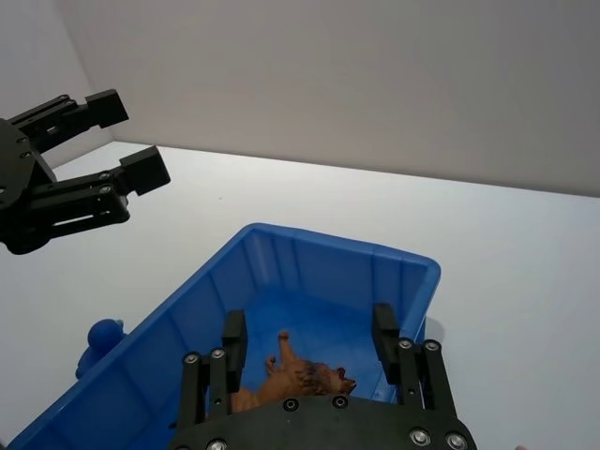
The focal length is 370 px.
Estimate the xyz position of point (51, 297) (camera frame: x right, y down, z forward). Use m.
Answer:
(-0.286, 0.084, 0.423)

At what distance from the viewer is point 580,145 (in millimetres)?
406

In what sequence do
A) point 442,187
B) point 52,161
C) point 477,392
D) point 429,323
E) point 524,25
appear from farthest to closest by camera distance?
point 52,161 → point 442,187 → point 524,25 → point 429,323 → point 477,392

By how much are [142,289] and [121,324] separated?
89 millimetres

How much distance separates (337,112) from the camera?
53.8 cm

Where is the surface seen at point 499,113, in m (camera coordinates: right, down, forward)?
(0.236, -0.131, 0.431)

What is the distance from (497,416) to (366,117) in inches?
15.50

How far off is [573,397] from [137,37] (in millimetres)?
768

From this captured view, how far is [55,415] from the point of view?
21.5cm

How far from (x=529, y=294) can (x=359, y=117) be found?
1.038ft

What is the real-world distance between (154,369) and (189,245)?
0.701 feet

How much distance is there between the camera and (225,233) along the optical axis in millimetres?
476

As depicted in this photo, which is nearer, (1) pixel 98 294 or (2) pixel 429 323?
(2) pixel 429 323

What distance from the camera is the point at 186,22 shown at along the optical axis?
0.579 metres

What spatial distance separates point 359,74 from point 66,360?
1.535 feet

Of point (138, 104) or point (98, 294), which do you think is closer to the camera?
point (98, 294)

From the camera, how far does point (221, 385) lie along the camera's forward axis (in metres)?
0.135

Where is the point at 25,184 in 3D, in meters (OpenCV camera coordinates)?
(-0.120, -0.018, 0.161)

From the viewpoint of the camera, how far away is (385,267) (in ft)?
0.948

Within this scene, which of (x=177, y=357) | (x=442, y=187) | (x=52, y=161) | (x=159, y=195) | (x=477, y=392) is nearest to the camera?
(x=477, y=392)

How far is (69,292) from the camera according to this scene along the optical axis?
0.427 metres

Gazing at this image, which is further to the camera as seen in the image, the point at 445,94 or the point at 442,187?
the point at 442,187

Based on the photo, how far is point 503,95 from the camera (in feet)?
1.372
